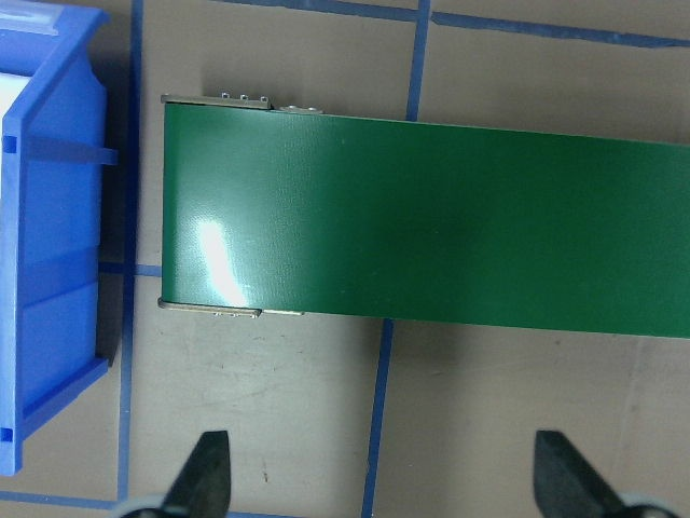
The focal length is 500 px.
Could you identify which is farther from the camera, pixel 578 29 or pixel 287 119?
pixel 578 29

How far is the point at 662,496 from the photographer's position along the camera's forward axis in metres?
0.496

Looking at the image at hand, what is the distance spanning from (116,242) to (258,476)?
25.8 centimetres

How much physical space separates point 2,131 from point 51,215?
7.3 centimetres

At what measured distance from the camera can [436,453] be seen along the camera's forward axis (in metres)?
0.483

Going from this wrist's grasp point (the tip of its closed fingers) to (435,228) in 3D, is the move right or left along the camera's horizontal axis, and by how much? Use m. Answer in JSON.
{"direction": "right", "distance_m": 0.053}

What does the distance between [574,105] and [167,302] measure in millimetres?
377

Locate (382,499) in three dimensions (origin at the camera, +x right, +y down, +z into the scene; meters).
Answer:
(0.034, 0.233, 0.490)

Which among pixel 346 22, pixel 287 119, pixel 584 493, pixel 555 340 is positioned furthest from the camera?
pixel 555 340

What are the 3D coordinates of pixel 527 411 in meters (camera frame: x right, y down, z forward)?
(0.172, 0.144, 0.478)

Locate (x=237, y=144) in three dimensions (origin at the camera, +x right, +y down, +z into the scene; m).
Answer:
(-0.080, -0.085, 0.366)

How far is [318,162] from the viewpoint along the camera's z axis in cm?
36.9

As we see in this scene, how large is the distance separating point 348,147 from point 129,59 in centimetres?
21.1

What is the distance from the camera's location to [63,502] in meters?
0.486

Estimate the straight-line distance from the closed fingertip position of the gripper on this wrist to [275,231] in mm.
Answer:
240

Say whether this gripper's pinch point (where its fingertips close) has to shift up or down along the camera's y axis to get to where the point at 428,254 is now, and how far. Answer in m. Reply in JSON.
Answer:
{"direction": "up", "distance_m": 0.063}

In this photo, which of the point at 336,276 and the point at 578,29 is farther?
the point at 578,29

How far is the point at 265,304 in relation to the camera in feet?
1.258

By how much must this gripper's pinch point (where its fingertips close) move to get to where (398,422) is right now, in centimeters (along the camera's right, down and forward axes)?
(3.6, 9.7, 31.7)

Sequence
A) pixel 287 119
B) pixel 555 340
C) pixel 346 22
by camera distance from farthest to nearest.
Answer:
pixel 555 340, pixel 346 22, pixel 287 119

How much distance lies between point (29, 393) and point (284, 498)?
9.96 inches

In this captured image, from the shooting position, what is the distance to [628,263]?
0.384 meters

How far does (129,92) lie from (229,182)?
0.141 metres

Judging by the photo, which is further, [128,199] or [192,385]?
[192,385]

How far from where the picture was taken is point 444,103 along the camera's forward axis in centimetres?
43.1

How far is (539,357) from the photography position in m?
0.470

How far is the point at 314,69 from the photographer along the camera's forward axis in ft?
1.393
